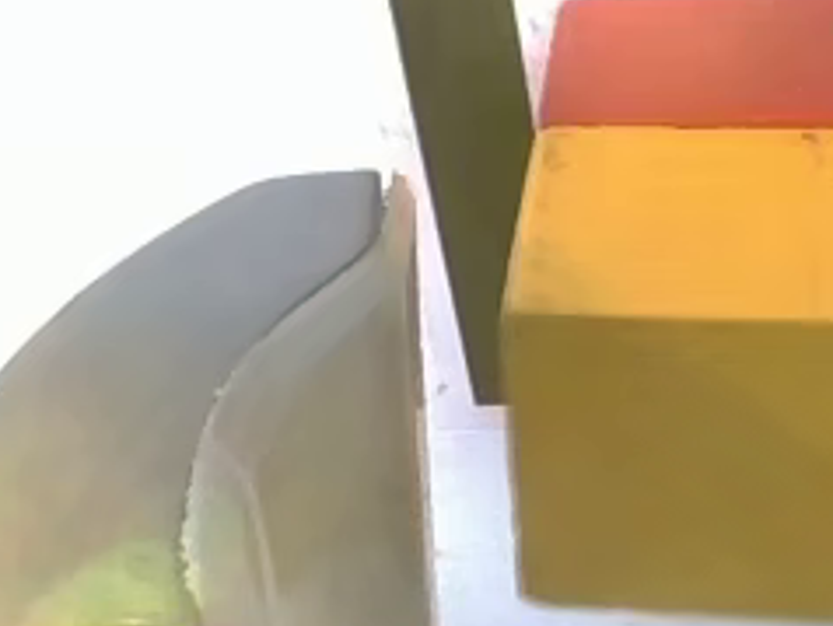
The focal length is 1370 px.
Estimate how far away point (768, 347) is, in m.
0.132
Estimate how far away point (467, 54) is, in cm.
20.4
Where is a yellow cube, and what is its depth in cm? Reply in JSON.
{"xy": [715, 316], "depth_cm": 13.1}
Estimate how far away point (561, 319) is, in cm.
13.3
